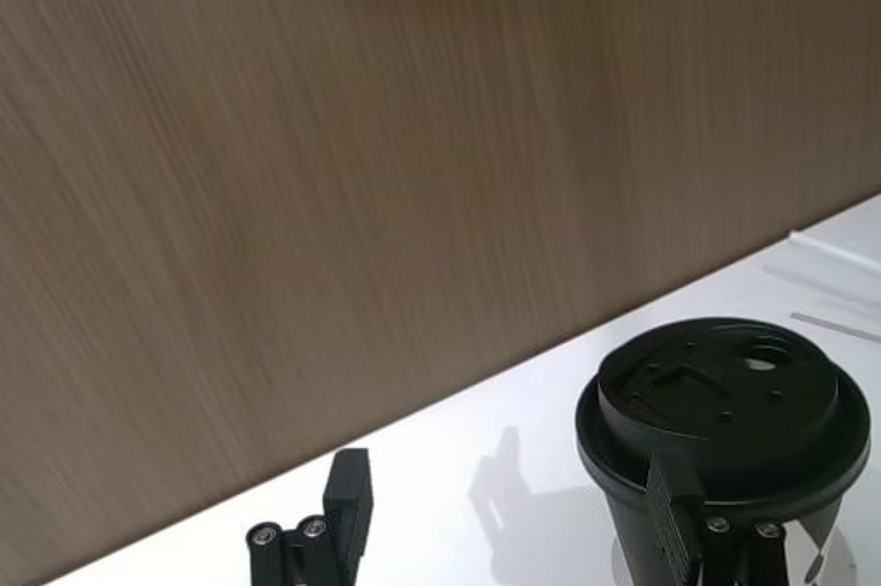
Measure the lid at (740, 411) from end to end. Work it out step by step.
Actual size ≈ 8.3 cm
Edges: (582, 404), (867, 418)
Size in pixels = √((867 − 582)² + (418 − 404)²) = 285 px
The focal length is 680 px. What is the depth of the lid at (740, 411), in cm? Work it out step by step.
Distance from the camera = focal length × actual size ÷ size in pixels = 680 × 8.3 ÷ 285 = 19.8 cm
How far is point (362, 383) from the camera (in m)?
0.396
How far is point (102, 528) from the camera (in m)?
0.358
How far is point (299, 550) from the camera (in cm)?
15.0
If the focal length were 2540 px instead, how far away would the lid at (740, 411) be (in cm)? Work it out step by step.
Distance from the camera = focal length × actual size ÷ size in pixels = 2540 × 8.3 ÷ 285 = 74.0 cm
